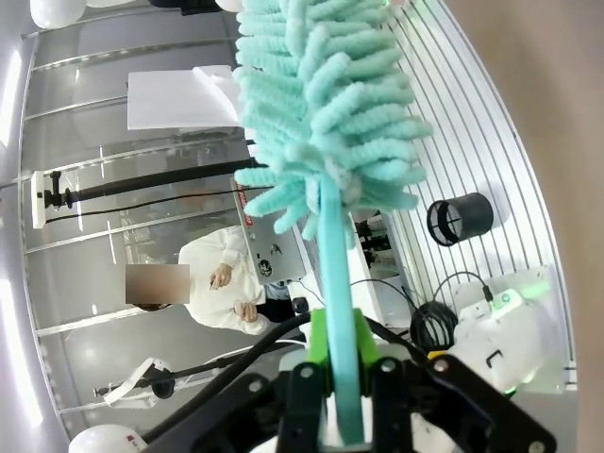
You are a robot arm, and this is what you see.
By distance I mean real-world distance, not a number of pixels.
The Euclidean distance from the spot at <97, 411> to the spot at <41, 243> measures 1.31 m.
The spot at <75, 130> is at a depth of 2.34 m.
The z-distance from the camera to the spot at <159, 389> is 1.07 m.
The distance between the lens and the spot at <64, 221> is 2.17 m.
Measured from the camera, the spot at <41, 243> is 2.07 m away.
The depth of the spot at <46, 121> is 2.23 m.
Measured point to point, the spot at <46, 121> and the spot at <64, 221> are 0.93 m apart.
